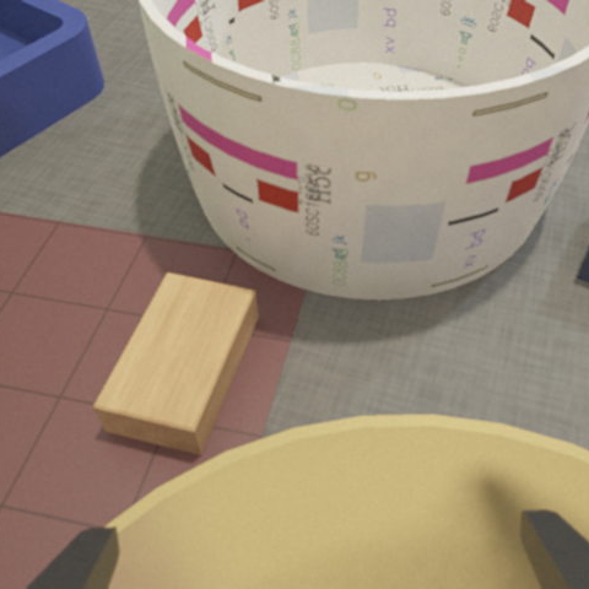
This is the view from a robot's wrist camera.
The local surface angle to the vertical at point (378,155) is 1°.
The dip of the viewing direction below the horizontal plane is 50°.
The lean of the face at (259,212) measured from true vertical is 5°.
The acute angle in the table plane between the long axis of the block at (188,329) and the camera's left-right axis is 74°.
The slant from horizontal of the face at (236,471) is 32°.
